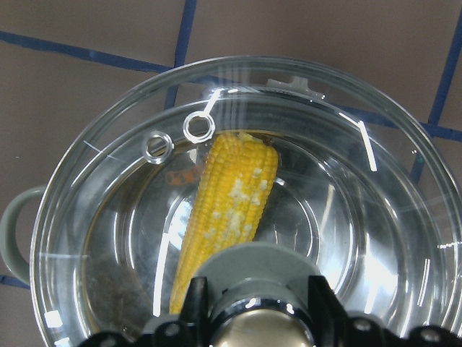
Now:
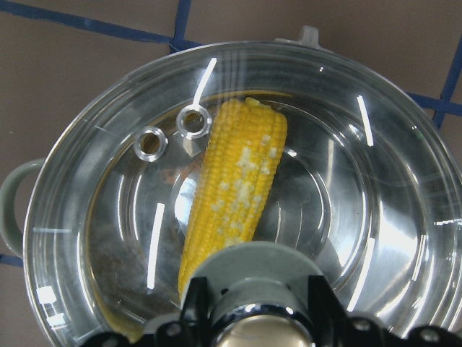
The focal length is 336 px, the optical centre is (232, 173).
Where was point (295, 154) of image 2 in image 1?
[288, 182]
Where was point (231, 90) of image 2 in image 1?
[225, 128]
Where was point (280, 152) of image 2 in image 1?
[270, 184]
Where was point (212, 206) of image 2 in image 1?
[204, 233]
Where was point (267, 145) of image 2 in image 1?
[258, 178]
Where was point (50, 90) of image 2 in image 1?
[55, 117]
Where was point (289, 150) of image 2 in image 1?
[282, 179]
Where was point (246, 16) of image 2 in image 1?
[242, 49]
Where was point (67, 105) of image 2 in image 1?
[71, 131]
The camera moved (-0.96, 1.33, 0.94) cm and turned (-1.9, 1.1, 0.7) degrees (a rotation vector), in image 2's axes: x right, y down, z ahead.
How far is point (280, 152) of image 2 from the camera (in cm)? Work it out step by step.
Match in image 1: (270, 184)
Lens distortion: small
Without the rotation = (270, 184) rotated by (1.9, -1.1, -0.7) degrees = (264, 172)
Parallax in y = 172 - 152 = 20 px
Pixels from centre = 172 - 173 = -1 px
Depth = (focal length * move down - pixels from centre * move ahead) / parallax = (336 * 1.33 - (-1) * 0.94) / 20 = (446.88 - (-0.94)) / 20 = 447.82 / 20 = 22.4 cm
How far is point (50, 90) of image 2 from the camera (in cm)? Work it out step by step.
Match in image 1: (55, 117)
Lens distortion: small
Without the rotation = (55, 117) rotated by (1.9, -1.1, -0.7) degrees = (45, 107)
Parallax in y = 107 - 90 = 17 px
Pixels from centre = 107 - 173 = -66 px
Depth = (focal length * move down - pixels from centre * move ahead) / parallax = (336 * 1.33 - (-66) * 0.94) / 17 = (446.88 - (-62.04)) / 17 = 508.92 / 17 = 29.9 cm
